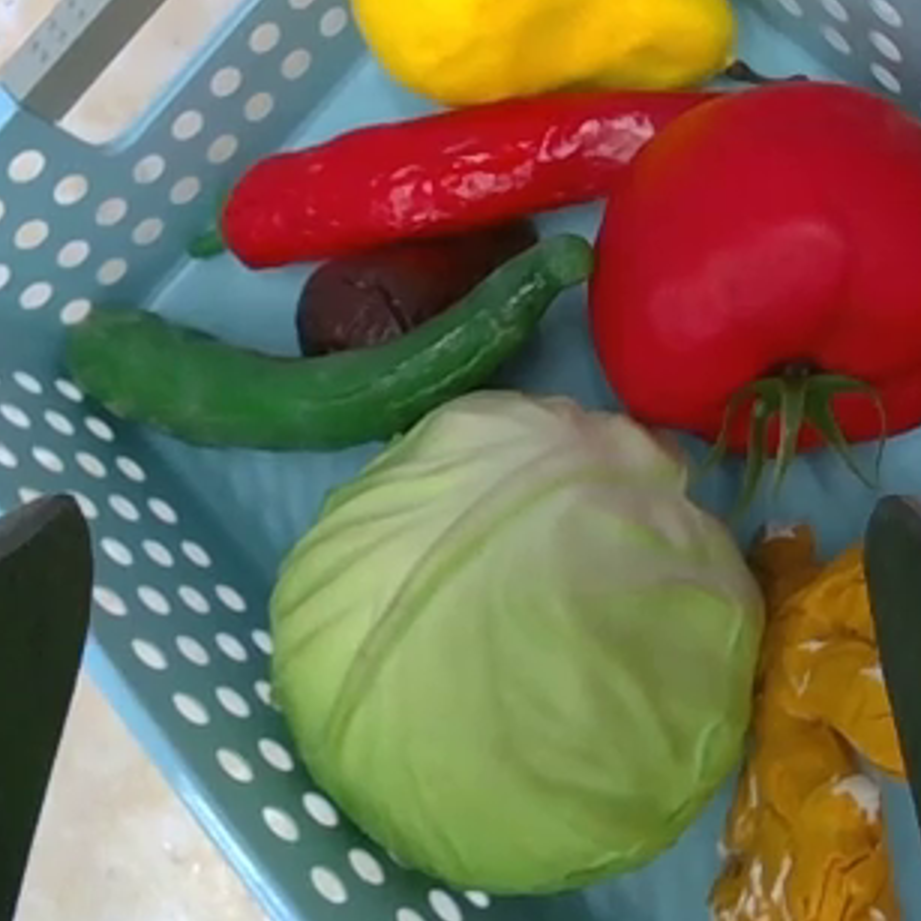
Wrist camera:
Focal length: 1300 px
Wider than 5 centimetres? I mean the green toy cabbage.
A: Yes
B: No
A: Yes
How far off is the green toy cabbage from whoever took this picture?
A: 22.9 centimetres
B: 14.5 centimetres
A: 22.9 centimetres
